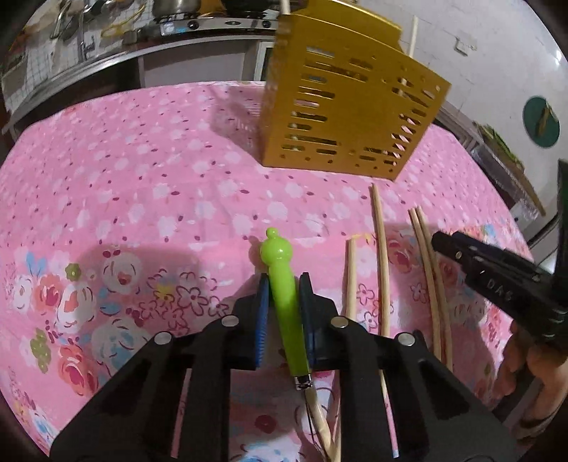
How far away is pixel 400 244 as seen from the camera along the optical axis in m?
0.169

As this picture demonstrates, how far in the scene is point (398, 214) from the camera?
19.0 centimetres

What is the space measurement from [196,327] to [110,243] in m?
0.083

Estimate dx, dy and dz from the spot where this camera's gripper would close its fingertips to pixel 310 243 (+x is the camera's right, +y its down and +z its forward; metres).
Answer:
(0.018, -0.023, 0.021)

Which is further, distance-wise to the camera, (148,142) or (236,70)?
(236,70)

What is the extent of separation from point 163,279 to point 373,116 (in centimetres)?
19.6

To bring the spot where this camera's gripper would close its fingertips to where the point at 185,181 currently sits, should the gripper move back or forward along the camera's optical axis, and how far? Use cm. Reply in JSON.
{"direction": "forward", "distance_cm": 2.8}

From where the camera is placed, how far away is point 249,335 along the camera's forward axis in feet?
0.231

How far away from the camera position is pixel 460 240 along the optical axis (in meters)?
0.140

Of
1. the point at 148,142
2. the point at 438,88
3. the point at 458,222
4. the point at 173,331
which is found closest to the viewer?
the point at 173,331

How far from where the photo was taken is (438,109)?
148 mm

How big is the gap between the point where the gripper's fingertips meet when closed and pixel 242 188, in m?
0.080

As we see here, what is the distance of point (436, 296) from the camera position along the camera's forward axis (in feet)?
0.490

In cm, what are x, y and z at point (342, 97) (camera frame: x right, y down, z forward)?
(4.4, -9.7, 14.0)

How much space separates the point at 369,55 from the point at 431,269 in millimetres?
182

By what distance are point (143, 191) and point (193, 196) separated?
43 millimetres

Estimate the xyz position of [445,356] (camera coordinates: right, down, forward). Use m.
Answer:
(0.129, 0.104, 0.115)

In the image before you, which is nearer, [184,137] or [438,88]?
[438,88]

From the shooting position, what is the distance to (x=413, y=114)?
0.154 meters

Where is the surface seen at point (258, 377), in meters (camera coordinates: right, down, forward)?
(-0.013, 0.080, 0.096)

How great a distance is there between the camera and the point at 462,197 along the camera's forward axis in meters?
0.254

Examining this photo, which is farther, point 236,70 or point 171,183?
point 236,70

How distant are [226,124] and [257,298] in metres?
0.192

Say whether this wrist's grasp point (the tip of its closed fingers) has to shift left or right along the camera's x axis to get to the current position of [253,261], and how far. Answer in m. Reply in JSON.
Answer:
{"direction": "left", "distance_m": 0.019}

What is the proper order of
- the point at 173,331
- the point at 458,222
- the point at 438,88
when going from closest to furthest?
the point at 173,331 → the point at 438,88 → the point at 458,222

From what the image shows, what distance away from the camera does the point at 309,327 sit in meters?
0.074

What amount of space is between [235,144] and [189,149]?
44mm
